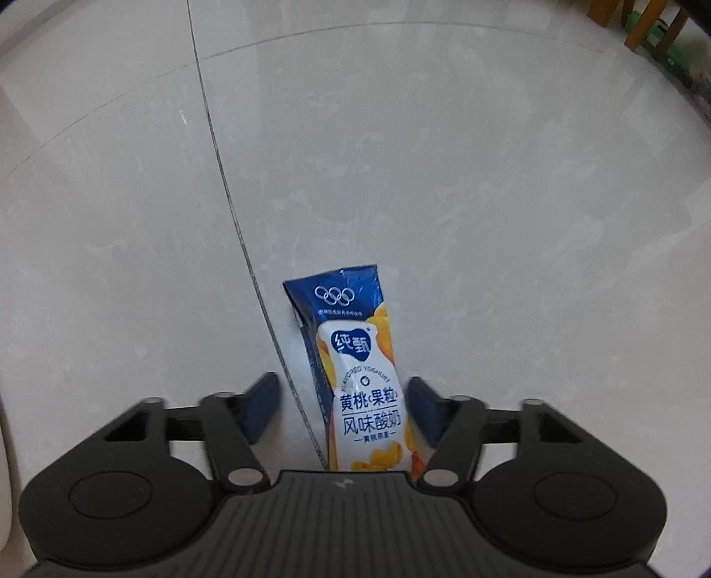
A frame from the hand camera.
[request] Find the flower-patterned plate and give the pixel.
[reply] no flower-patterned plate in view
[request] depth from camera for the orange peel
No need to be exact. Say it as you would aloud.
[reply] not found
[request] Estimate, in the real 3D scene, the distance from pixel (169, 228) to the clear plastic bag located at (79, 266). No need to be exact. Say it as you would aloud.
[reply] not in frame
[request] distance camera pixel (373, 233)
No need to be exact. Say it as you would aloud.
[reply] twenty centimetres
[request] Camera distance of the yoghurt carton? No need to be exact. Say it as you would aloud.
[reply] twelve centimetres
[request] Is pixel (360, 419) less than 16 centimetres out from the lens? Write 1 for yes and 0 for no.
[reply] 1
